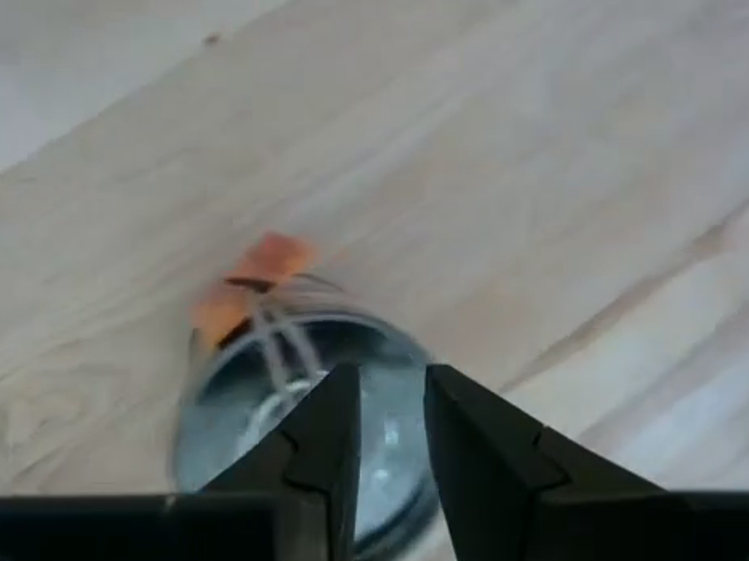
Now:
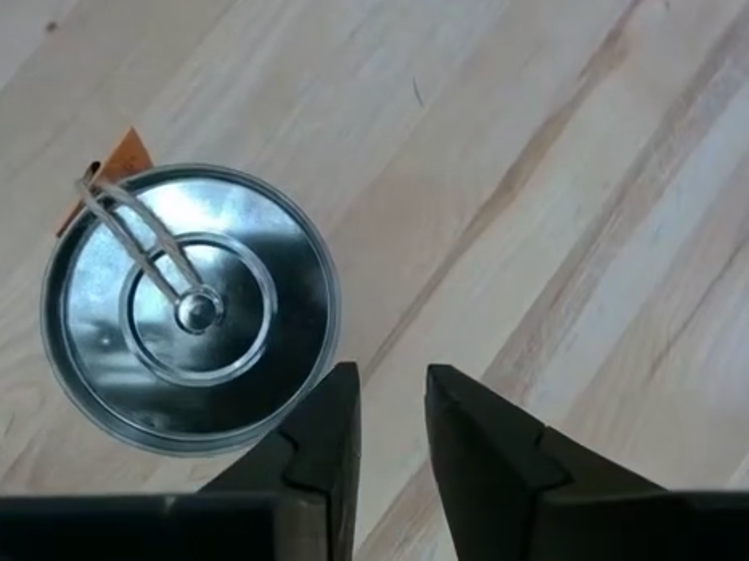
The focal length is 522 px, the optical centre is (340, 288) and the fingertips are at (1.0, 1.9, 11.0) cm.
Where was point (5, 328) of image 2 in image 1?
[67, 331]
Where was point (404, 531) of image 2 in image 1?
out of view
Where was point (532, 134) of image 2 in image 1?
[623, 291]
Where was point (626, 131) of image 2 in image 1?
[703, 310]
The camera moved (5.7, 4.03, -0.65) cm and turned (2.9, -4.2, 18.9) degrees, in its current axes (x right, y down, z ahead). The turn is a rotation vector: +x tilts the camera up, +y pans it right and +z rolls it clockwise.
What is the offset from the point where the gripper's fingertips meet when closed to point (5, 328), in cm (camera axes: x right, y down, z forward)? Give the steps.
Match in image 1: (67, 331)
Lens distortion: small
Without the rotation = (67, 331) rotated by (-2.9, 4.2, -18.9) degrees = (143, 434)
Shift in x = 143 − 5 = 138 px
Pixels from centre = 143 − 340 = -197 px
Depth = (focal length × move right − pixels from centre × move ahead) ÷ shift = (522 × 5.7 − (-197) × (-0.65)) ÷ 138 = (2975.4 − 128.05) ÷ 138 = 2847.35 ÷ 138 = 20.6 cm
Right of the camera = (x − centre x) × depth ÷ focal length = (5 − 340) × 20.6 ÷ 522 = -13.2 cm
Down from the camera = (y − centre y) × depth ÷ focal length = (328 − 288) × 20.6 ÷ 522 = 1.6 cm
Offset = (right, down, depth) − fingertips = (-13.2, 1.6, 20.6) − (1.0, 1.9, 11.0) = (-14.2, -0.3, 9.6) cm
Between the fingers? no
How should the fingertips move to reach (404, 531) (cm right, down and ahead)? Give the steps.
Match in image 1: out of view, so can't triangulate
Depth by eye ≈ 23.7 cm
Right of the camera = (x − centre x) × depth ÷ focal length = (404 − 340) × 23.7 ÷ 522 = 2.9 cm
Down from the camera = (y − centre y) × depth ÷ focal length = (531 − 288) × 23.7 ÷ 522 = 11.0 cm
Offset = (right, down, depth) − fingertips = (2.9, 11.0, 23.7) − (1.0, 1.9, 11.0) = (1.9, 9.1, 12.7) cm
Between the fingers? no
